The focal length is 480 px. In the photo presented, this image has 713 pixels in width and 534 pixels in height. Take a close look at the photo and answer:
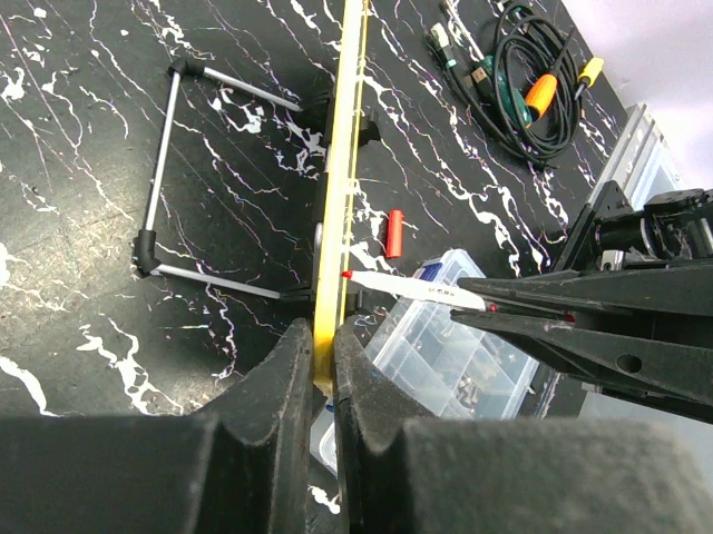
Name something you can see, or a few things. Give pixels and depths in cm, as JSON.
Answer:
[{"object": "red marker cap", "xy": [397, 233], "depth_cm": 41.2}]

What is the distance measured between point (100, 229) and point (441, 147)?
31.9 cm

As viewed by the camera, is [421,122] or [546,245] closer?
[421,122]

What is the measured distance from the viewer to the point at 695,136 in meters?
0.742

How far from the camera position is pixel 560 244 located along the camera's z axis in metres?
0.567

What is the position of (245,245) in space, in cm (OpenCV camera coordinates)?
(-7.8, -1.5, 33.7)

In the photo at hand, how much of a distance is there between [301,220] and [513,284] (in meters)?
0.182

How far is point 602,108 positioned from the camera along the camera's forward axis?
2.247 feet

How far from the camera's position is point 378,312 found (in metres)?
0.393

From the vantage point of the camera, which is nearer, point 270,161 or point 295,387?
point 295,387

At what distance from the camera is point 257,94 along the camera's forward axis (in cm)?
36.0

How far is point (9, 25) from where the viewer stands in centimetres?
27.1

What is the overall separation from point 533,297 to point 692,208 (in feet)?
1.137

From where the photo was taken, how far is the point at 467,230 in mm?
475

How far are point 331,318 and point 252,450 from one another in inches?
3.69

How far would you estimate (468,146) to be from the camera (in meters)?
0.499

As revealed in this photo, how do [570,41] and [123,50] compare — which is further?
[570,41]

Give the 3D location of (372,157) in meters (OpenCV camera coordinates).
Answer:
(0.014, -0.095, 0.420)
